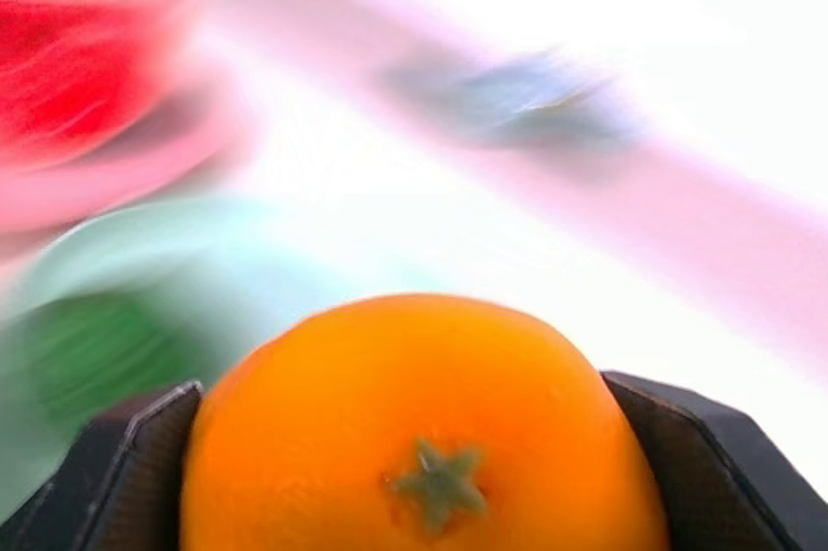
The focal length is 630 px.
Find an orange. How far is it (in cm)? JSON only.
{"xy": [426, 534], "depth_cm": 7.0}
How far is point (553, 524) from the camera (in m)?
0.07
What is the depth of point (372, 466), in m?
0.07
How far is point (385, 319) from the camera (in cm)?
8.7
